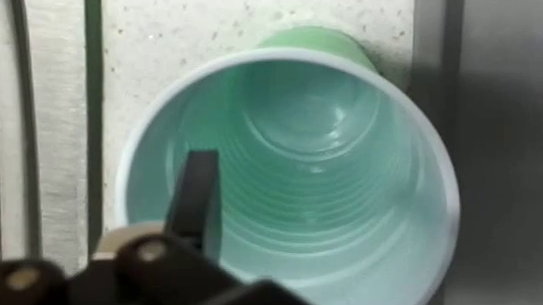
What's the range from the camera to the spot at pixel column 93, row 89? Tell me briefly.
=> 31.6 centimeters.
Estimate the real-world distance between the spot at pixel column 72, row 3 and the spot at pixel column 454, row 104. Tell me briefly.
=> Somewhere around 16.4 centimeters.
Between the spot at pixel column 86, row 128 and the spot at pixel column 60, row 73, what's the distance? Tell me briefly.
=> Around 2.7 centimeters, point to point.
Report the point-to-point distance between the spot at pixel column 532, row 27 and the spot at pixel column 32, row 11. Answer in a sentence.
=> They're about 20.5 centimeters apart.
Checking: how far is the spot at pixel column 532, row 27 from my camera right now? Answer in a sentence.
=> The spot at pixel column 532, row 27 sits about 28.3 centimeters away.
What's the depth of the spot at pixel column 72, row 3 in this frame? Answer in a sentence.
=> I'd estimate 30.2 centimeters.
Report the depth value at the spot at pixel column 60, row 73. Tell me briefly.
=> Depth: 31.4 centimeters.
